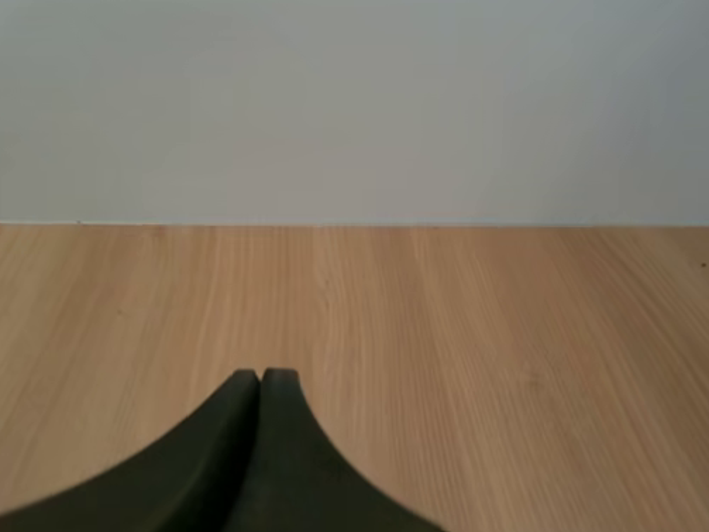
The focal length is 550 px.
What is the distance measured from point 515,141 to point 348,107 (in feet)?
0.445

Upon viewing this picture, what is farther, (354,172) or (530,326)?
(354,172)

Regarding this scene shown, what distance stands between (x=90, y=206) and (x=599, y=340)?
1.337ft

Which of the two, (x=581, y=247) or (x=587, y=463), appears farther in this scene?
(x=581, y=247)

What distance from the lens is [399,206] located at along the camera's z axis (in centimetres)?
46.7

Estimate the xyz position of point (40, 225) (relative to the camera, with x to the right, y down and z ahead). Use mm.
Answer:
(-267, -35, 447)

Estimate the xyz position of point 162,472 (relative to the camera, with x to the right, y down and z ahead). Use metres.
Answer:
(-0.024, 0.026, 0.068)

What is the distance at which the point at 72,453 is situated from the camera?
11.86 inches

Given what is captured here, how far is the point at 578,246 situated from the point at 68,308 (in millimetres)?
406

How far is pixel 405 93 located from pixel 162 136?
0.186 meters

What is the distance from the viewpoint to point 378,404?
340mm

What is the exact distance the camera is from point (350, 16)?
359 mm

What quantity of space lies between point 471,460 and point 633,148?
0.951 ft

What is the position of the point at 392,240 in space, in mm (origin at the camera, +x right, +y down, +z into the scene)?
(31, -22, 461)

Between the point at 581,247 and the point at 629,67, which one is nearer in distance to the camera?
the point at 629,67

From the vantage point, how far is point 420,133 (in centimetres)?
42.2

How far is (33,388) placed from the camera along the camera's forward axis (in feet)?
1.083

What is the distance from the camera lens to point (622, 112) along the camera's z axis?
1.388ft

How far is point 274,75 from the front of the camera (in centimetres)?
38.2

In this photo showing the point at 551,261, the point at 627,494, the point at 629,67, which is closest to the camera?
the point at 627,494

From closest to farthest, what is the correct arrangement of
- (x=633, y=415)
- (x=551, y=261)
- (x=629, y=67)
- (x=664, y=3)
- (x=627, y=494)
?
(x=627, y=494)
(x=633, y=415)
(x=664, y=3)
(x=629, y=67)
(x=551, y=261)

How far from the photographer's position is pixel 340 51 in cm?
37.5

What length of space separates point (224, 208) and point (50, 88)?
6.16 inches
